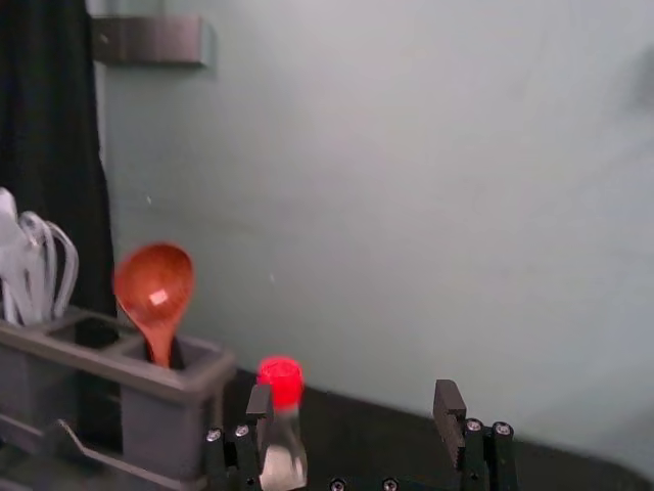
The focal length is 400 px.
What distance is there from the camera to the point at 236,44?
0.797 m

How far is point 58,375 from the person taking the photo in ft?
1.154

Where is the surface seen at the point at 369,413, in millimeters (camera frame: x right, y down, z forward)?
(56, 218, 522)

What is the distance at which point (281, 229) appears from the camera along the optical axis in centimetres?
86.5

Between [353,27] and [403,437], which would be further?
[353,27]

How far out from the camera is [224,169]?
86.9 centimetres

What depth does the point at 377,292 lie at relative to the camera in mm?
839

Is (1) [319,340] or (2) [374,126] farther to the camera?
(1) [319,340]

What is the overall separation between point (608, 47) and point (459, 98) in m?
0.233

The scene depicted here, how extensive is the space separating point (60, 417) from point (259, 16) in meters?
0.735

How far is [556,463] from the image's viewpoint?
1.532 ft

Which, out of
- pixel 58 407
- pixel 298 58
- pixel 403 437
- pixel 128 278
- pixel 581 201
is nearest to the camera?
pixel 128 278

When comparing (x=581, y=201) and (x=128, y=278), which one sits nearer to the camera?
(x=128, y=278)

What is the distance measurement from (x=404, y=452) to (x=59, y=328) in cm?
37.9

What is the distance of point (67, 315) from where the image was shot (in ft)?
1.139

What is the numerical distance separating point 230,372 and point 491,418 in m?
0.729

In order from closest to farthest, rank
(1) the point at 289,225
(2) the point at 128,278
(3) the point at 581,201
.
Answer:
(2) the point at 128,278 < (3) the point at 581,201 < (1) the point at 289,225

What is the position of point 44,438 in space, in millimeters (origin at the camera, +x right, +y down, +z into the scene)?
(-248, 169, 351)

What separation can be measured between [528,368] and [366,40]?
70.1 centimetres

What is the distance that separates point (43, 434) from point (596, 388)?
87.7cm

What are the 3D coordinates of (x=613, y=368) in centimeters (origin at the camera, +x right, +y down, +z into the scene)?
(53.8, 22.9, 74.7)

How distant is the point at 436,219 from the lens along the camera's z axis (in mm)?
771

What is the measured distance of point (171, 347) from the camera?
0.323 m
